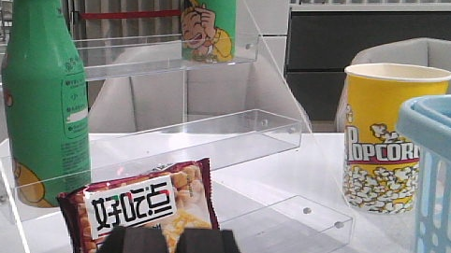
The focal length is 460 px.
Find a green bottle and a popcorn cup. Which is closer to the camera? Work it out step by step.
Green bottle: at (46, 84), depth ≈ 35.3 cm
Popcorn cup: at (383, 140), depth ≈ 56.0 cm
Compare the depths: 35.3 < 56.0
Answer: green bottle
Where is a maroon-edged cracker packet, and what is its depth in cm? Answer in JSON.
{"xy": [139, 216], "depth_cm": 37.3}
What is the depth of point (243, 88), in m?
1.077
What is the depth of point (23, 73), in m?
0.352
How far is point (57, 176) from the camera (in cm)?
37.6
